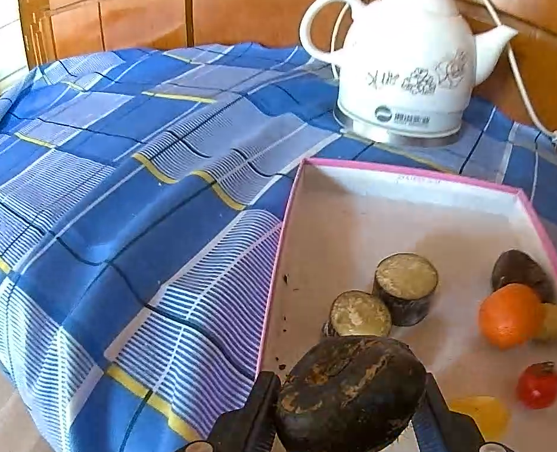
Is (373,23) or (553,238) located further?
(373,23)

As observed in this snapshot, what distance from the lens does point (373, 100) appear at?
1.165 feet

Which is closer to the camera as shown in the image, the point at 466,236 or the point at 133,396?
the point at 133,396

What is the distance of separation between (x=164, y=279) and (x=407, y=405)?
18.8 centimetres

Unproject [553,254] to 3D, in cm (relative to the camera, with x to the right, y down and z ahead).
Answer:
(19.2, 1.4, 20.5)

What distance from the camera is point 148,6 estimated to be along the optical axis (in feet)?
2.38

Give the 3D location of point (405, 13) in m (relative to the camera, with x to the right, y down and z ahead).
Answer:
(0.113, -0.217, 0.305)

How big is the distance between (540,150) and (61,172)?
1.938ft

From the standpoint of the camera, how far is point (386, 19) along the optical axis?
31.4 cm

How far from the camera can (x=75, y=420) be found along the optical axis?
0.16m

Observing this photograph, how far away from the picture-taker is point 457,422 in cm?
7.3

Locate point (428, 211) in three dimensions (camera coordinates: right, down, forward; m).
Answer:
(0.119, -0.014, 0.278)

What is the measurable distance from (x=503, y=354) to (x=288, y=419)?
0.534 ft

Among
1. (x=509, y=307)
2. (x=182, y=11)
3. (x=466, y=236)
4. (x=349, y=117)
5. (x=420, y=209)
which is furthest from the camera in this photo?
(x=182, y=11)

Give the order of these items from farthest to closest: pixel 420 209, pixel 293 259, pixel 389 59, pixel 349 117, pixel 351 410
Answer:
pixel 349 117 → pixel 389 59 → pixel 420 209 → pixel 293 259 → pixel 351 410

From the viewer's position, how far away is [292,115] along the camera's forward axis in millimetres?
402

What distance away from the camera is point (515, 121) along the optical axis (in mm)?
451

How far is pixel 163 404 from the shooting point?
170 mm

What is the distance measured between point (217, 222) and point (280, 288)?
96 mm

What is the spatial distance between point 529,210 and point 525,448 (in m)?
0.18

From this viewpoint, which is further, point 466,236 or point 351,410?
point 466,236

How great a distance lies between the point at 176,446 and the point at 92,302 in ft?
0.34

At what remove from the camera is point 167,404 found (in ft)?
0.56
